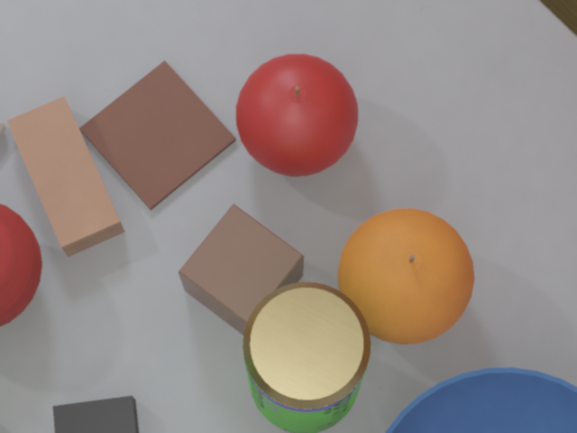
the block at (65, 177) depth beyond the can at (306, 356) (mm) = 129
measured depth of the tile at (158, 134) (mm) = 815
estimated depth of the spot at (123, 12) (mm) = 843
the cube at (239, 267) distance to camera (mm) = 743
